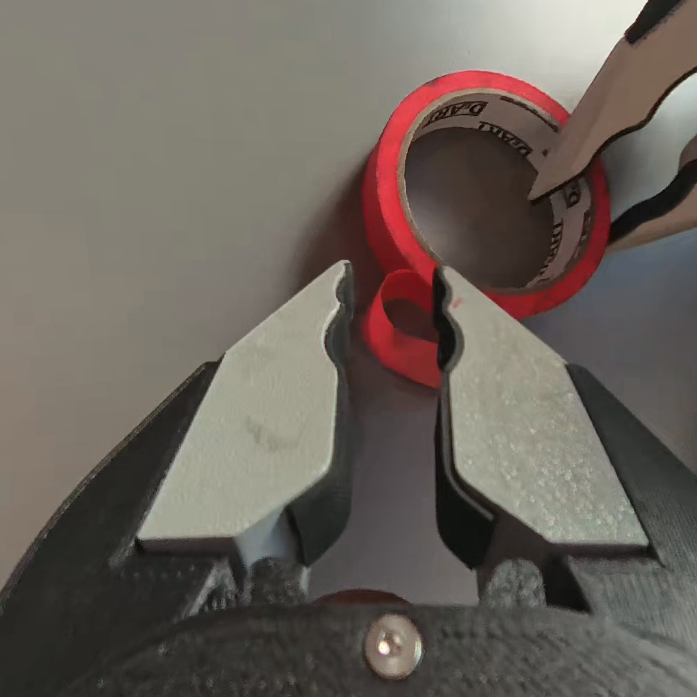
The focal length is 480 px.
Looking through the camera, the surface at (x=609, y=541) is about 6.2cm away.
